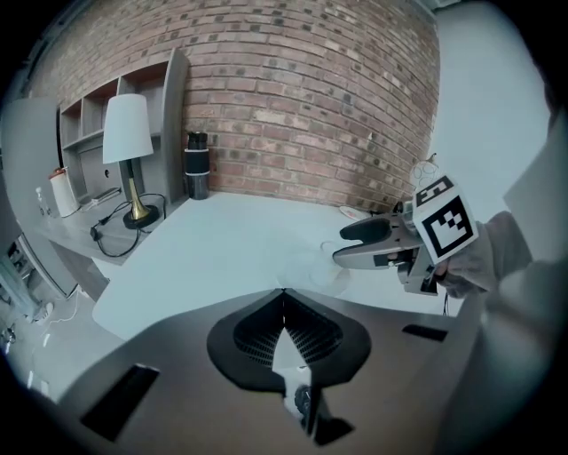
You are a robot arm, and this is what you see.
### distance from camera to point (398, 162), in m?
0.590

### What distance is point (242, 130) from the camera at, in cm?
45.8

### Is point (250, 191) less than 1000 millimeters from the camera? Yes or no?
yes

